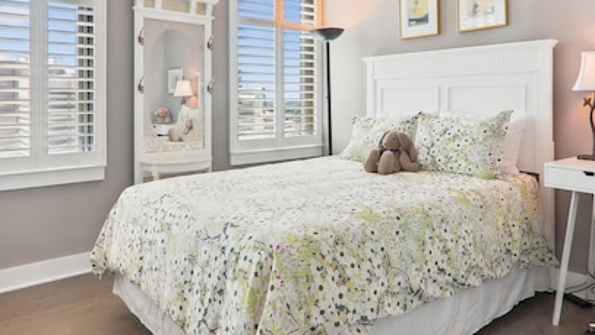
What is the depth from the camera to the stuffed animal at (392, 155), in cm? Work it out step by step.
Edges: (364, 164), (419, 165)
True size parallel to the image plane ≈ 36.4 cm
Apparent size = √((419 - 364)² + (165 - 164)²) = 55 px
Focal length ≈ 460 px
Depth = focal length · true size / apparent size = 460 · 36.4 / 55 = 304.4 cm
